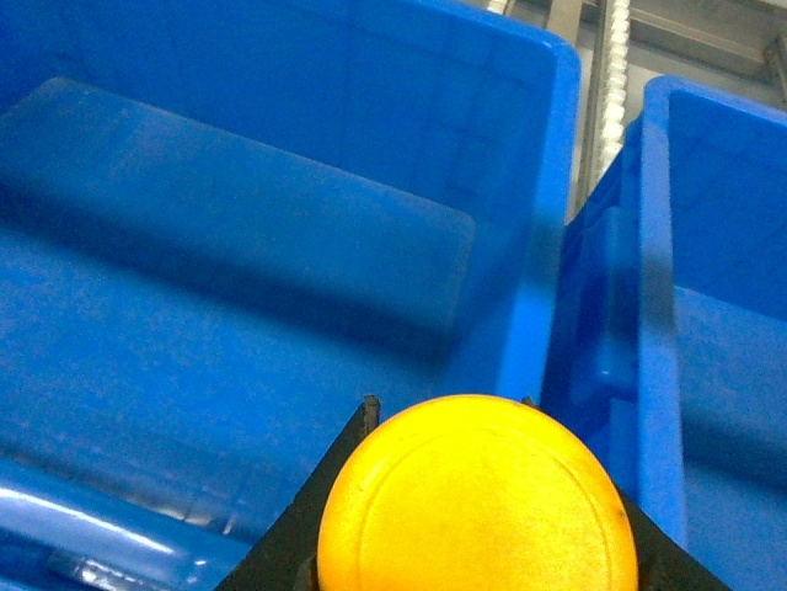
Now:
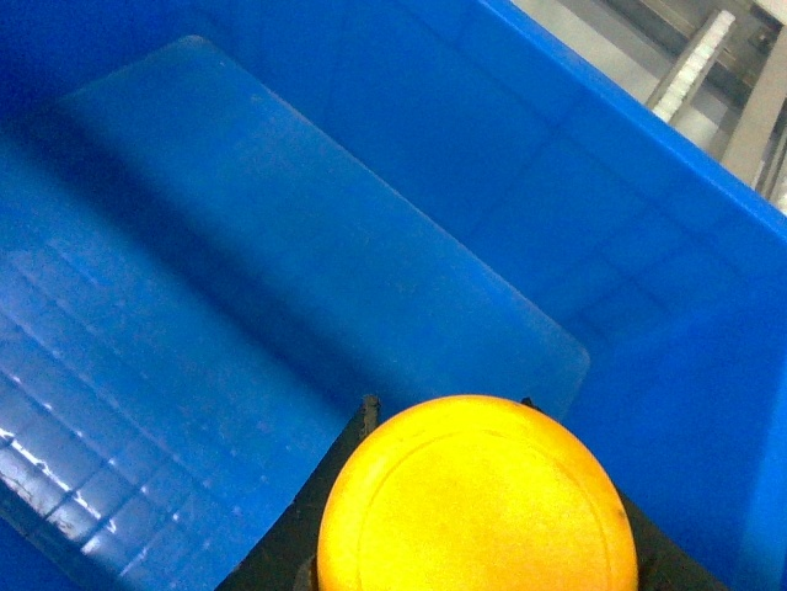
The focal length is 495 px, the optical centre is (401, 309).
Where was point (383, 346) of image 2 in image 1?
[294, 261]
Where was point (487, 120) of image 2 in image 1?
[302, 43]
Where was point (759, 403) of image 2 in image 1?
[542, 142]
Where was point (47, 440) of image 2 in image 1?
[25, 406]
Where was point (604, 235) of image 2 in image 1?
[426, 101]
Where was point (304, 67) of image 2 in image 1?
[153, 66]
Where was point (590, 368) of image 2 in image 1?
[474, 226]
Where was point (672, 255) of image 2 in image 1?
[477, 93]
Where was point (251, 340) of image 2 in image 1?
[180, 288]
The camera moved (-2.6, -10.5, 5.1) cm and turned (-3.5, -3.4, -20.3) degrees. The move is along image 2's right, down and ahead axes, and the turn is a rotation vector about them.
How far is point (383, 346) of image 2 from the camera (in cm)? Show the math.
In image 1: (294, 261)
Lens distortion: small
Without the rotation = (294, 261) rotated by (3.5, 3.4, 20.3) degrees = (351, 202)
Disparity in y = 202 − 346 = -144 px
Pixels from centre = 202 − 309 = -107 px
Depth = (focal length × move down − pixels from centre × move ahead) ÷ disparity = (495 × (-10.5) − (-107) × 5.1) ÷ (-144) = (-5197.5 − (-545.7)) ÷ (-144) = -4651.8 ÷ (-144) = 32.3 cm
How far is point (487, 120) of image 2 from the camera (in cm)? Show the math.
In image 1: (302, 43)
Lens distortion: small
Without the rotation = (302, 43) rotated by (3.5, 3.4, 20.3) degrees = (435, -9)
Disparity in y = -9 − 120 = -129 px
Pixels from centre = -9 − 309 = -318 px
Depth = (focal length × move down − pixels from centre × move ahead) ÷ disparity = (495 × (-10.5) − (-318) × 5.1) ÷ (-129) = (-5197.5 − (-1621.8)) ÷ (-129) = -3575.7 ÷ (-129) = 27.7 cm
